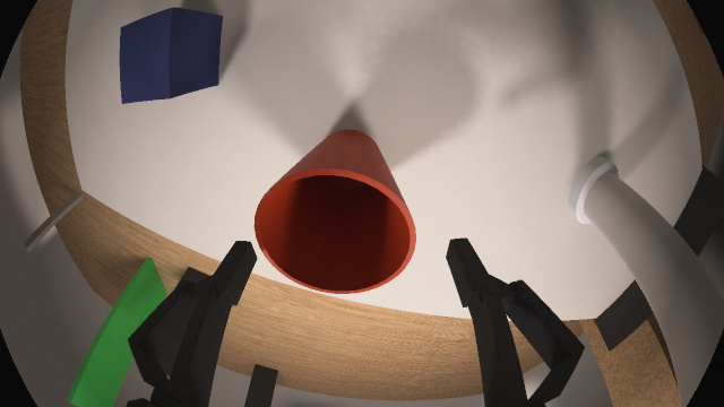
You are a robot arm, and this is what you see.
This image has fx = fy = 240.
Determine the distance from the block at pixel (169, 54) to the cup at pixel (337, 218). Use cm.
Answer:
17.6 cm.
Could you estimate how far the cup at pixel (337, 218) is from the camera, in cm?
Answer:
18.5 cm.
How far does the block at pixel (169, 54) lie from the point of view of this shot, in cm?
Answer:
9.6 cm.
Is distance camera to the spot at (129, 173) smaller than 10 cm? (Y/N)
Answer:
N.
What distance separates the spot at (250, 71) from the camera, in cm?
Answer:
16.3 cm.
Find the distance between the spot at (334, 88) and the camera. Use cm.
Answer:
17.3 cm.
Using depth, how far is the spot at (334, 88) from the spot at (141, 210), in cm?
Answer:
33.2 cm.
I want to know how far the spot at (321, 269) is from the camera. Use cm.
Answer:
14.6 cm.
